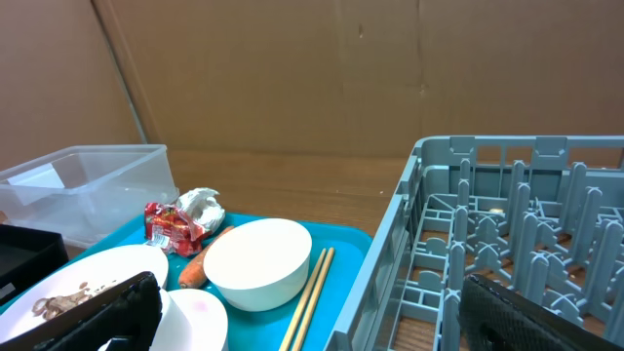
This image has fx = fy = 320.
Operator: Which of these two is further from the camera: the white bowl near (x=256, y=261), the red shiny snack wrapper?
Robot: the red shiny snack wrapper
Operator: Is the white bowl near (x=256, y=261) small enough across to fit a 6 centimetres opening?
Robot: no
